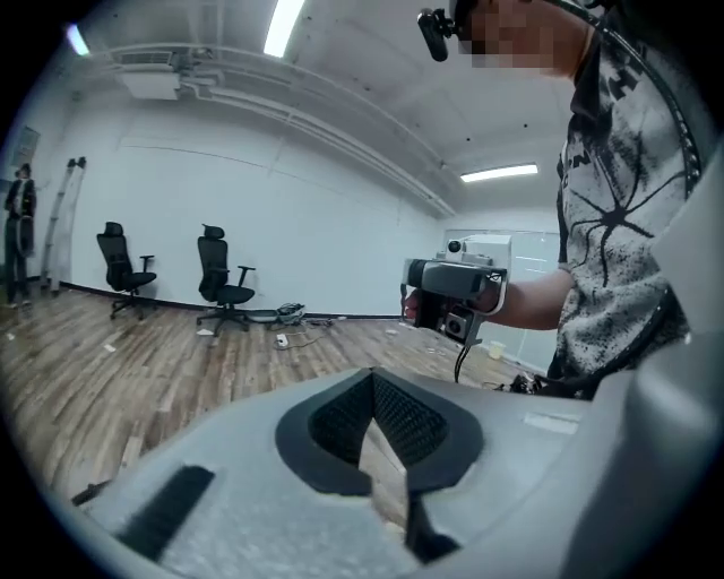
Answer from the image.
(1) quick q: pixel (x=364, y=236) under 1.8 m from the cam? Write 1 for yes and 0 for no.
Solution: 0
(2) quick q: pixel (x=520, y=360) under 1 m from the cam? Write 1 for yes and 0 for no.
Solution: 0
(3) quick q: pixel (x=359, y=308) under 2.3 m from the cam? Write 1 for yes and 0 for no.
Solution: 0
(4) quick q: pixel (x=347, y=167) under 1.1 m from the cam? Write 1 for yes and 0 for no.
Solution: 0
